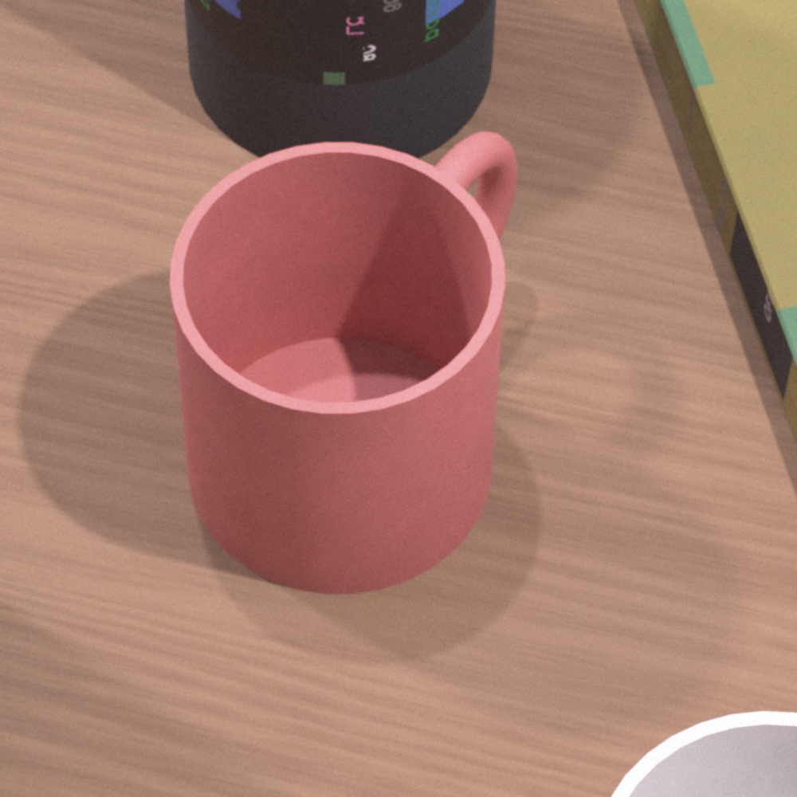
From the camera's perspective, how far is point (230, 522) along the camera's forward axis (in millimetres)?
742

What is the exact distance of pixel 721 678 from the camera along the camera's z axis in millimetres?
739

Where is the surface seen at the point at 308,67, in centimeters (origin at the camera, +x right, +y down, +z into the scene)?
(-2.4, -8.9, 78.7)

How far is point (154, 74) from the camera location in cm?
84.5

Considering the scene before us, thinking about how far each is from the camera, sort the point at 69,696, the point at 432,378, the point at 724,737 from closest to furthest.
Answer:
the point at 724,737, the point at 432,378, the point at 69,696

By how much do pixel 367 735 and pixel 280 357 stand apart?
0.113 meters

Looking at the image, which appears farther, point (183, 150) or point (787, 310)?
point (183, 150)

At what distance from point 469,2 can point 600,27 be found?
3.03 inches

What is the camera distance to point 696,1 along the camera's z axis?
0.830 meters

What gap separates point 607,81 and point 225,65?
11.5cm

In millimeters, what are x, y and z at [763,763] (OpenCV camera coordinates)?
(80, 80, 647)

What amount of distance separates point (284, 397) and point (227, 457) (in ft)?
0.128

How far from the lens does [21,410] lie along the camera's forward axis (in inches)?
30.75

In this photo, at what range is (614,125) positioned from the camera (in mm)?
837

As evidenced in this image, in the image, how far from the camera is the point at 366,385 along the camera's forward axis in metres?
0.782

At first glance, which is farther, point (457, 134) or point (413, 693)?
point (457, 134)

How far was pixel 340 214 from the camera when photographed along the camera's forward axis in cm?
74.5
